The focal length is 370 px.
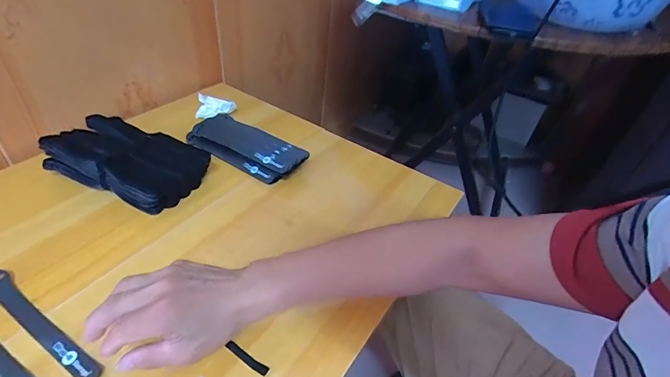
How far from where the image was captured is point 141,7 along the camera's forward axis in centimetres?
65.1

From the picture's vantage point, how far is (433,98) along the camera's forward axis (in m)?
1.310

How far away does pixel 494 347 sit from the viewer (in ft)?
1.630

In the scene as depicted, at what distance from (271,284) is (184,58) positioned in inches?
24.21

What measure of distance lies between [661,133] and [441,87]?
23.54 inches

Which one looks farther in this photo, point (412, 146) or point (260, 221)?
point (412, 146)

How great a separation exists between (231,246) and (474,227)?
309mm

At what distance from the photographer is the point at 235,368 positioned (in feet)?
1.226

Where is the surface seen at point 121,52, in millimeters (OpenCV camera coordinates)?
(-392, -249, 672)

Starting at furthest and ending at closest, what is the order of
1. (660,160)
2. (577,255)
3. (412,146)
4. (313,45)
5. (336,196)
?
(412,146) > (313,45) > (660,160) > (336,196) > (577,255)

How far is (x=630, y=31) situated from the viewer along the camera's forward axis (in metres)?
0.649

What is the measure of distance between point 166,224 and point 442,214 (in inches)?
16.92

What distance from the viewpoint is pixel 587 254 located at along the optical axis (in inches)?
10.85

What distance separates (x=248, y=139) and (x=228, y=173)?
7.6 centimetres

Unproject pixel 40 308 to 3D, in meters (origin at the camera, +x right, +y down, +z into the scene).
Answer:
(-0.327, 0.133, 0.407)

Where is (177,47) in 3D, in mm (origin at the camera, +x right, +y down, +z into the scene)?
(-321, -288, 748)

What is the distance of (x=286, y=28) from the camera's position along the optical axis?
38.86 inches

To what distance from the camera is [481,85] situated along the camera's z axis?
123.5cm

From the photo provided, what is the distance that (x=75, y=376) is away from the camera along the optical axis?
356mm

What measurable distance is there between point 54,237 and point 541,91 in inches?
66.37

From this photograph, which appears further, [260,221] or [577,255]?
[260,221]

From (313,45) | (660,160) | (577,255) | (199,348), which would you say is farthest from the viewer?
(313,45)

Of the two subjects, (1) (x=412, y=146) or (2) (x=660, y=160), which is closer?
(2) (x=660, y=160)
